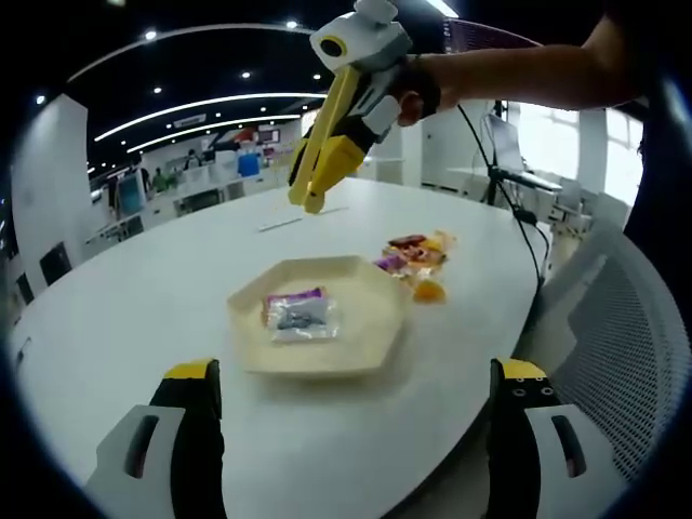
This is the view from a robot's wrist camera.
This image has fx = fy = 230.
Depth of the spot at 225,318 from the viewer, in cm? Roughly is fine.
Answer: 27cm
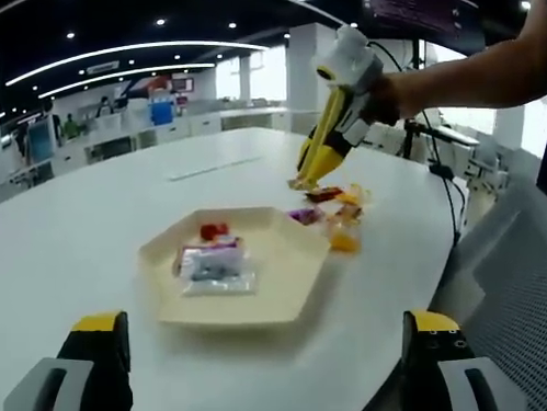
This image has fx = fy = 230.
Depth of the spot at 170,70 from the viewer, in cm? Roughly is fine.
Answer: 534cm
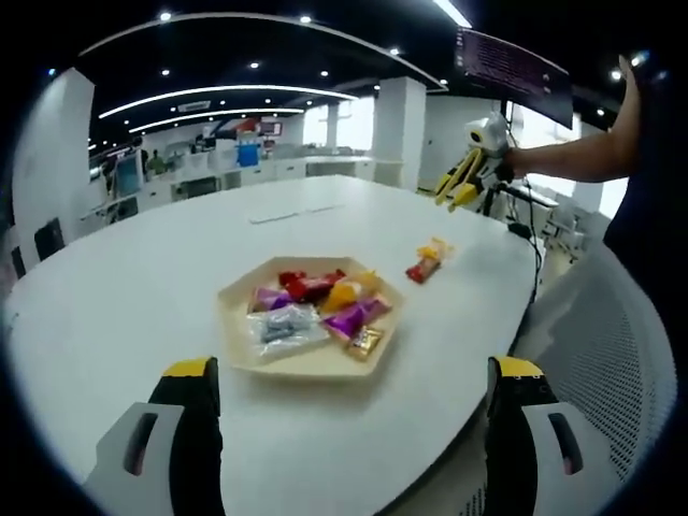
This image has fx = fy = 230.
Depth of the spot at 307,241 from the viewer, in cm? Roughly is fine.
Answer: 45cm
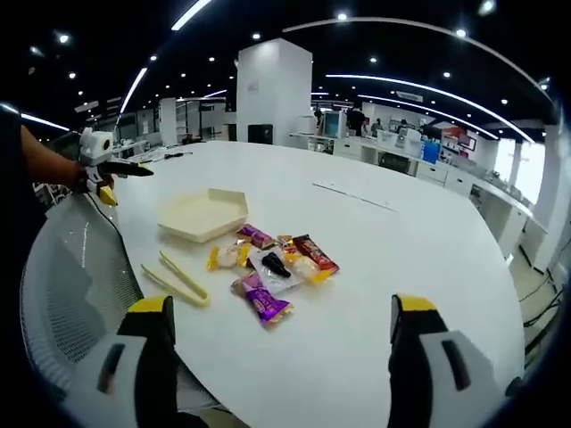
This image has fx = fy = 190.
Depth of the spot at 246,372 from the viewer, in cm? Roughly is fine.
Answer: 14cm
